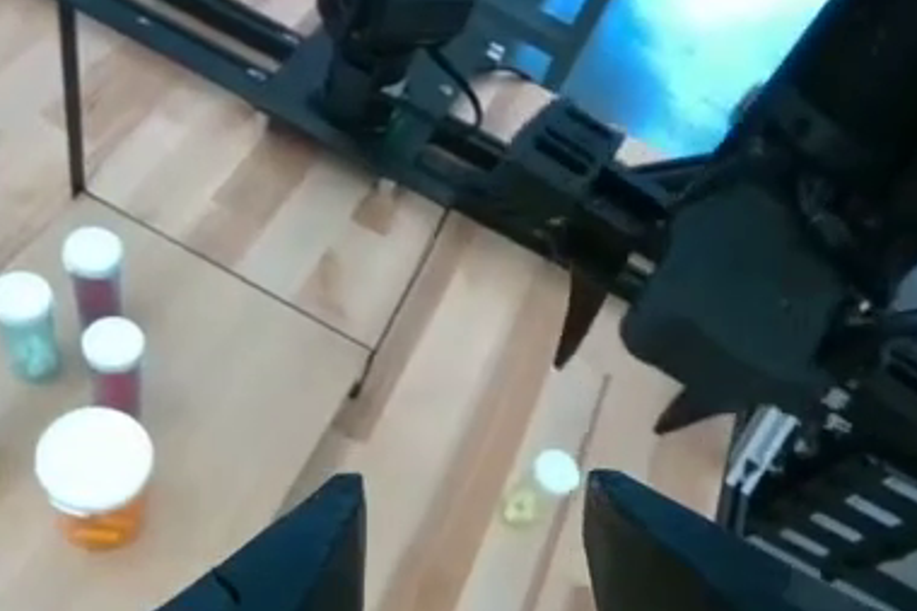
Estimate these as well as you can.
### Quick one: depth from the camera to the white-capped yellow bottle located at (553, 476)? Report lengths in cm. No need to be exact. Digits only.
43

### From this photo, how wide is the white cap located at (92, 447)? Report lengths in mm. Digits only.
46

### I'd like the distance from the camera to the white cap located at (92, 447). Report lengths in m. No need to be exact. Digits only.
0.32

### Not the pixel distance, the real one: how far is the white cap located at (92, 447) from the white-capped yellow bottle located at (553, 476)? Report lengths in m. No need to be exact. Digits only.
0.24

